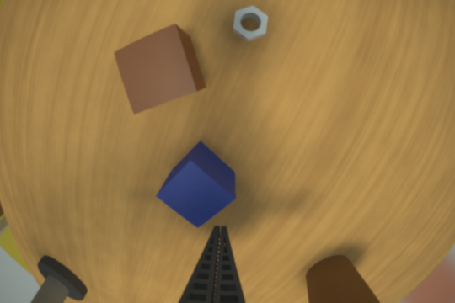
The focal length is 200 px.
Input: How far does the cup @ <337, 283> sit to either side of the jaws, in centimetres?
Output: Roughly 9.4 centimetres to the right for the cup @ <337, 283>.
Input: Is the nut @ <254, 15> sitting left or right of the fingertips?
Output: That's right.
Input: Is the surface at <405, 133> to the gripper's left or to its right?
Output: That's right.
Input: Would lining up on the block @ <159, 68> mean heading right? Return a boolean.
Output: false
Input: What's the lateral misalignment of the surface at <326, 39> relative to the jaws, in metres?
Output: Close to 0.060 metres to the right.
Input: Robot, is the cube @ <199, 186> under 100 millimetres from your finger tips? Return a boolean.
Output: true
